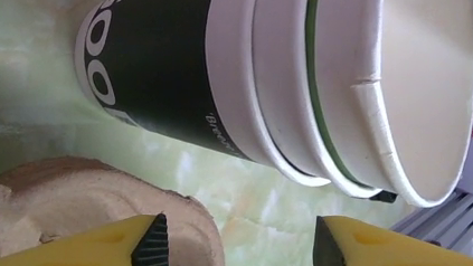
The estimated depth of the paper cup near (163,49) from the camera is 0.14m.
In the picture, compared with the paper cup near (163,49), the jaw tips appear lower.
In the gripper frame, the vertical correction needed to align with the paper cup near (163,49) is 0.01m up.
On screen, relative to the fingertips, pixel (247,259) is lower.
